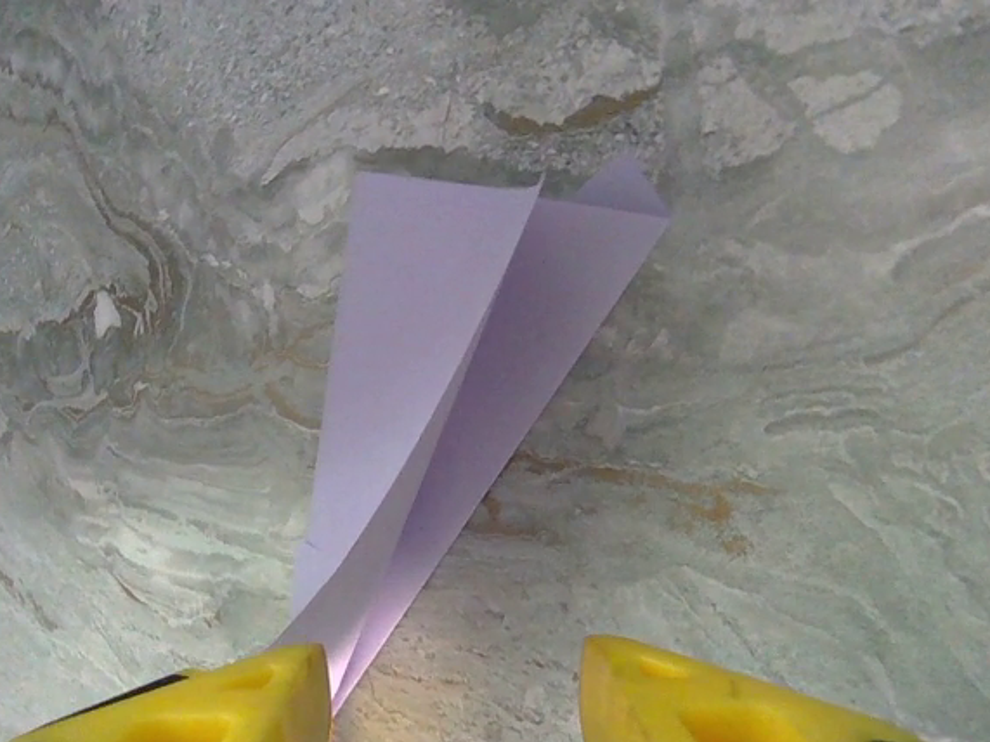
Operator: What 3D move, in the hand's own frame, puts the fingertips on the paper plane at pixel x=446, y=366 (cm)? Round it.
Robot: left: 0 cm, up: 1 cm and forward: 8 cm
